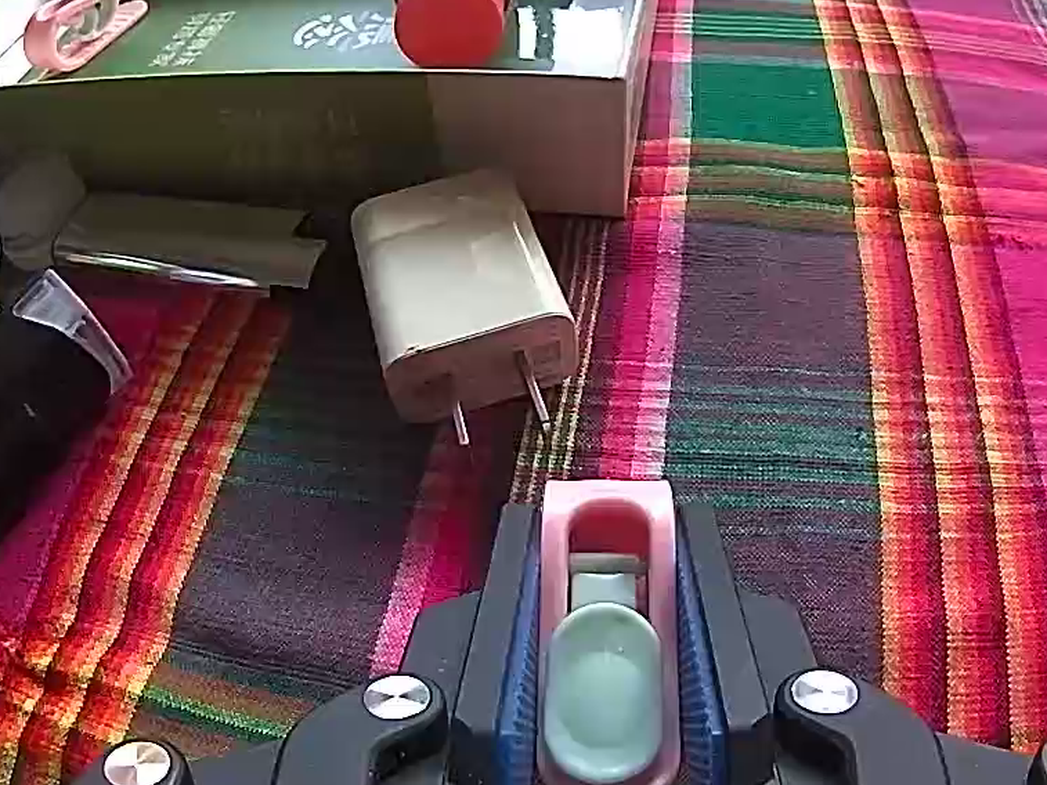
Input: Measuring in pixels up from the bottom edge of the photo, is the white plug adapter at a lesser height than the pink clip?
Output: no
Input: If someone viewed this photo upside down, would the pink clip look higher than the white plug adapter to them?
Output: yes
